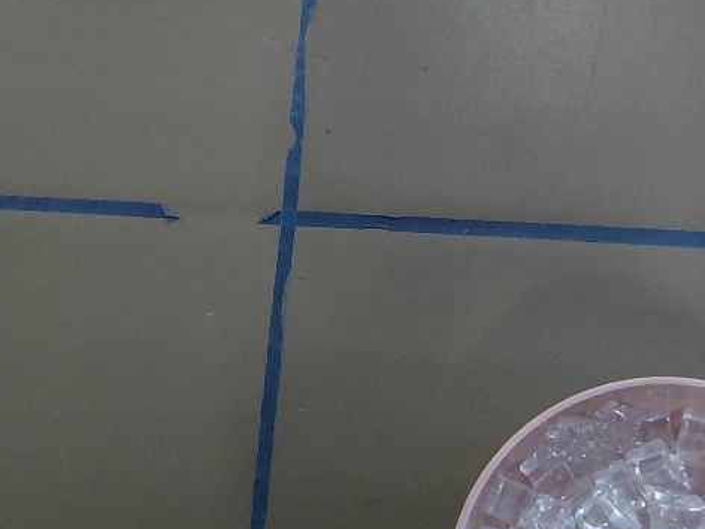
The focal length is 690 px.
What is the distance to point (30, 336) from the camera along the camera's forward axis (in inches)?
18.41

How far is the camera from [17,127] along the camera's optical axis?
488 mm

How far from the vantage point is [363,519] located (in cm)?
41.7

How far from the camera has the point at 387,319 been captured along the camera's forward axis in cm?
43.0

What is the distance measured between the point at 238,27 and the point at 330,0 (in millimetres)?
64

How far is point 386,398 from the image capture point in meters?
0.424

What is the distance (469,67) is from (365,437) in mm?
242

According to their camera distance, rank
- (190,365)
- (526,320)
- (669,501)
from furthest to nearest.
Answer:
1. (190,365)
2. (526,320)
3. (669,501)

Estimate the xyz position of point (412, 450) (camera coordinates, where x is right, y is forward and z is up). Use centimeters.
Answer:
(3.7, 41.7, -11.3)

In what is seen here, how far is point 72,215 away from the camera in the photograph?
0.473m

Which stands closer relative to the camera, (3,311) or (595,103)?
(595,103)

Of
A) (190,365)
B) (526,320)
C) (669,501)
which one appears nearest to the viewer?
(669,501)

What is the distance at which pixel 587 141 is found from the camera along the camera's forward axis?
0.422 meters

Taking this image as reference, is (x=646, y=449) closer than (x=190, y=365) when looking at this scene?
Yes

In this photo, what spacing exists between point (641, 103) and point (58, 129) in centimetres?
38.2

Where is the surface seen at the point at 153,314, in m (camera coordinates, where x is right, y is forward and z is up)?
(-0.129, 0.455, -0.032)

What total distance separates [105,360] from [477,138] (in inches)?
10.96

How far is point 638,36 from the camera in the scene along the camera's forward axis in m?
0.424

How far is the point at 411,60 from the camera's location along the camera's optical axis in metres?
0.447

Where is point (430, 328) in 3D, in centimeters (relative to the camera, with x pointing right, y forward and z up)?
(4.9, 42.5, -3.9)

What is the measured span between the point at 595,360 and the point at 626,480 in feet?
0.270

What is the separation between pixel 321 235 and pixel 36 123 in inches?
8.43

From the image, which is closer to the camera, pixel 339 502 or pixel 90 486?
pixel 339 502
